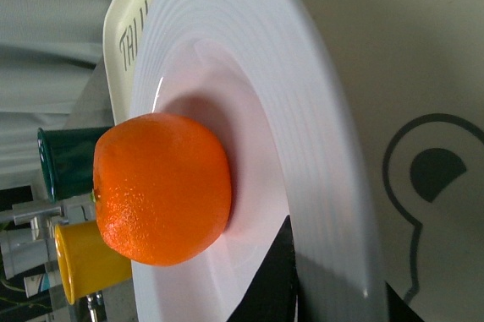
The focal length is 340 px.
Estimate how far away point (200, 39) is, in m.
0.137
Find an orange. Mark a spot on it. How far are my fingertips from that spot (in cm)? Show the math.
Where the fingertips would meet: pixel (297, 225), depth: about 10.0 cm
Orange: pixel (162, 182), depth: about 13.7 cm
Ahead = object depth - fingertip depth = 13.7 - 10.0 = 3.7 cm
Right of the fingertips: about -5.2 cm
Down from the fingertips: about -0.9 cm
Total distance = sqrt(ahead^2 + right^2 + down^2) = sqrt(3.7^2 + (-5.2)^2 + (-0.9)^2) = 6.4 cm
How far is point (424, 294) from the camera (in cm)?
10.2
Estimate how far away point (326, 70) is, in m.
0.061
